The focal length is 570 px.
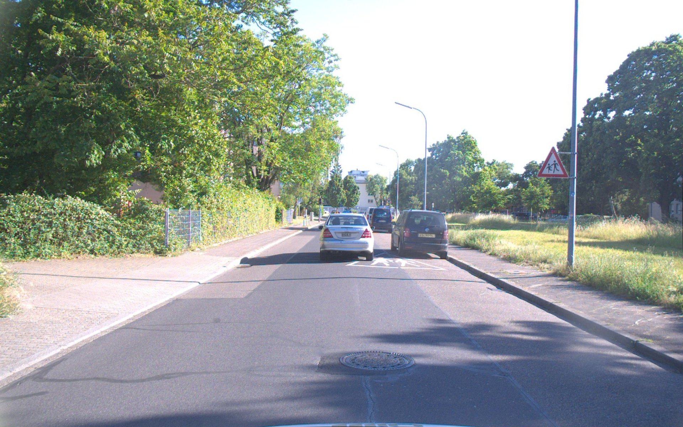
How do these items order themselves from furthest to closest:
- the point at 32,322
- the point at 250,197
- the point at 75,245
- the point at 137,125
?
the point at 250,197 > the point at 137,125 > the point at 75,245 > the point at 32,322

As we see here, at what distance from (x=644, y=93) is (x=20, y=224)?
47.9 m

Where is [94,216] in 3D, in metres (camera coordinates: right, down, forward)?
(-6.95, 0.17, 15.82)

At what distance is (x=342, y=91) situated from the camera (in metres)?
39.5

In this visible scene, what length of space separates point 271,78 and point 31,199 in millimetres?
7551

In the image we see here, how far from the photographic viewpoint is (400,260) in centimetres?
1887

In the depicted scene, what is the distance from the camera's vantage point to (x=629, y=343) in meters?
7.54

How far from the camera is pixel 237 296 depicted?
1083 cm

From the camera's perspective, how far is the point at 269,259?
1919 centimetres

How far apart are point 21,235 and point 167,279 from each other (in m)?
4.95

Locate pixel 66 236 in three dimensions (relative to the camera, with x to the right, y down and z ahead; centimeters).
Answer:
(-749, 68, 1532)

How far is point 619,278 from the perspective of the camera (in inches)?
467

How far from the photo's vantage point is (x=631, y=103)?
4777 cm

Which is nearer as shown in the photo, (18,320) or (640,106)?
(18,320)

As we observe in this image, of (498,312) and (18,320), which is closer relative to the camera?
(18,320)

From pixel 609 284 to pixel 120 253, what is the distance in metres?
12.8

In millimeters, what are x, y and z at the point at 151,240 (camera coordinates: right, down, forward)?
(-5879, 870, 17258)

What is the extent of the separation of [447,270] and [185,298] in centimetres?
797

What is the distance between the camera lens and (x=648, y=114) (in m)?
50.8

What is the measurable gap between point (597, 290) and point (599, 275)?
2.03 feet

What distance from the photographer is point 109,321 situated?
8.41 m

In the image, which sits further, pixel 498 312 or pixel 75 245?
pixel 75 245

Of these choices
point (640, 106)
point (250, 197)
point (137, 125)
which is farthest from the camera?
point (640, 106)
